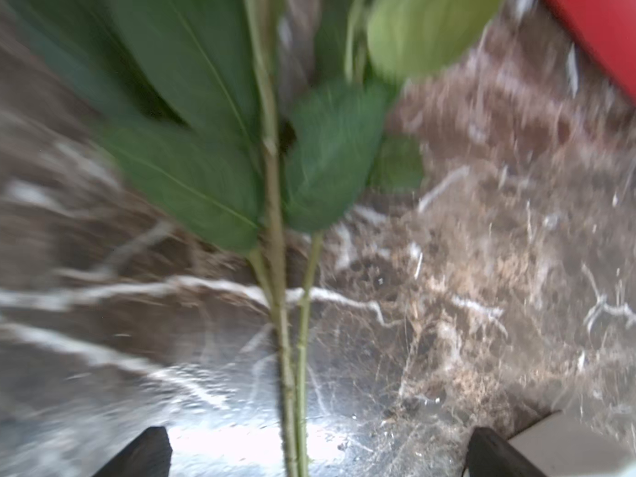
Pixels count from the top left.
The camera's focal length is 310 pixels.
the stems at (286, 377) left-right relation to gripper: left
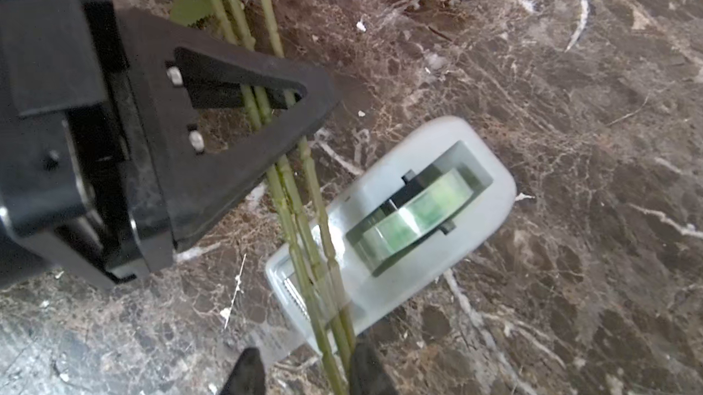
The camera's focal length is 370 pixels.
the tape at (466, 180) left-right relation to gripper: right
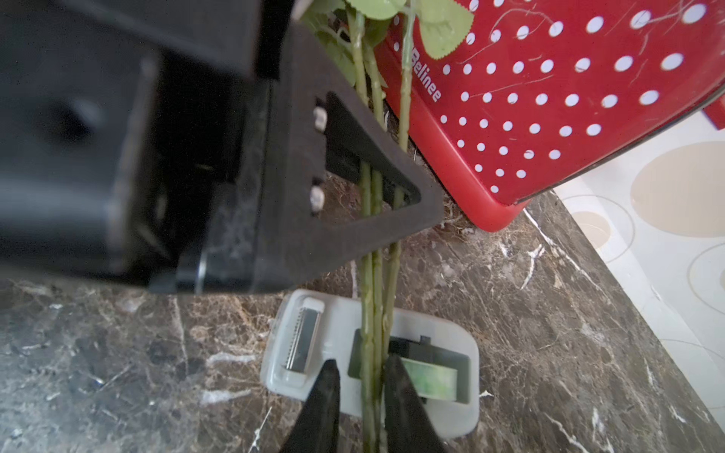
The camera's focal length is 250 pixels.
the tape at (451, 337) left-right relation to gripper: right
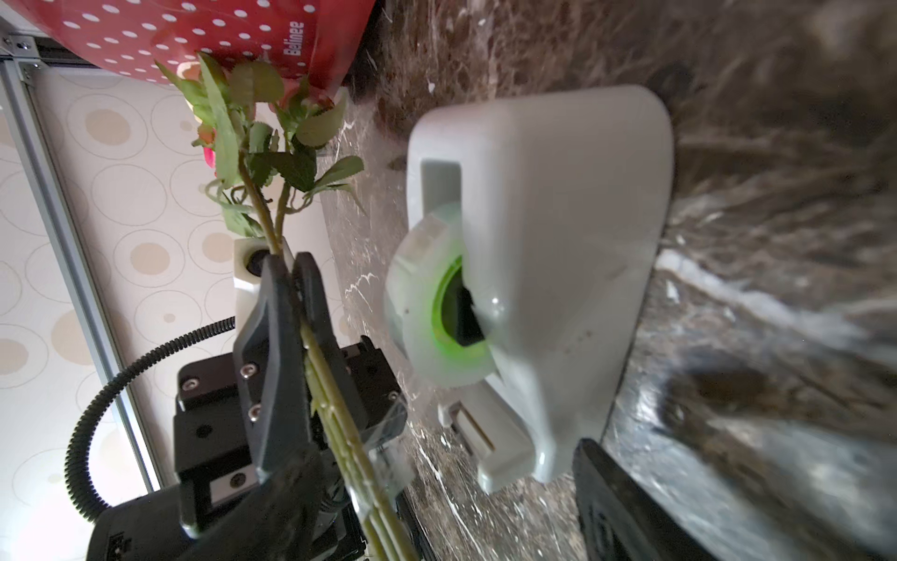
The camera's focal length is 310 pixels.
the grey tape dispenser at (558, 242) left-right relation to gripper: right
